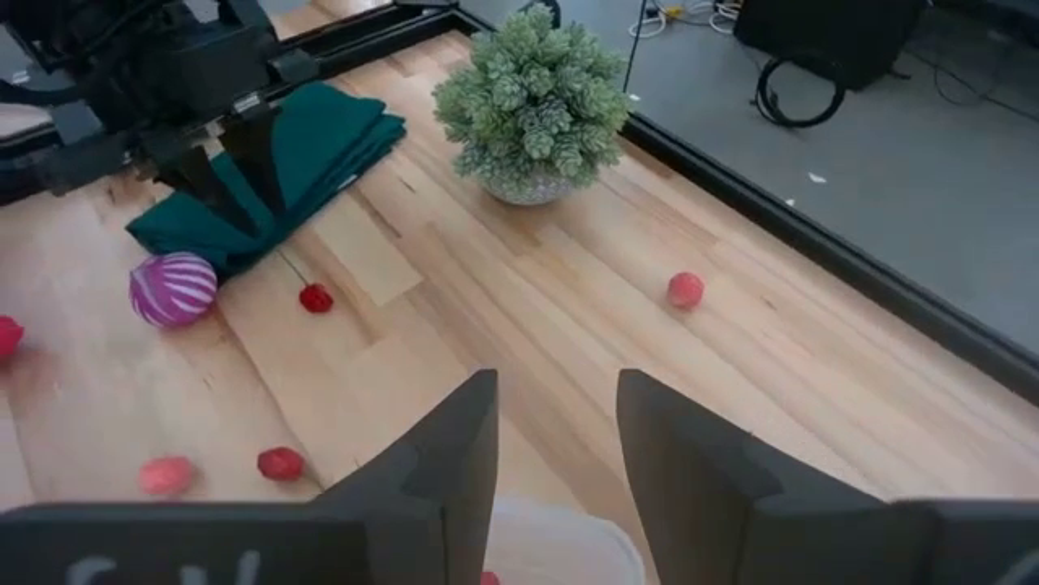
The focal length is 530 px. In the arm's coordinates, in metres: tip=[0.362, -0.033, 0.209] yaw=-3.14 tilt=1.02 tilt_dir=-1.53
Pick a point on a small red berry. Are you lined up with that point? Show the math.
Small red berry: at (280, 462)
Spot straight below the gripper: (560, 584)
Offset right in the image ≈ -0.160 m
Offset up in the image ≈ 0.059 m
Image right, in the arm's axes = (cos(yaw), sin(yaw)) = (cos(-3.14), sin(-3.14)) = (-1.000, -0.002)
Image up, in the arm's axes = (-sin(yaw), cos(yaw)) = (0.002, -1.000)
Move = offset right × image right + offset up × image up = -0.160 × (-1.000, -0.002) + 0.059 × (0.002, -1.000) = (0.160, -0.059) m
Goal = tip + move = (0.362, -0.033) + (0.160, -0.059) = (0.522, -0.092) m
Distance to move = √(0.160² + (-0.059)²) = 0.171 m
Lined up (within 0.02 m)? 0.171 ≥ 0.02, so no
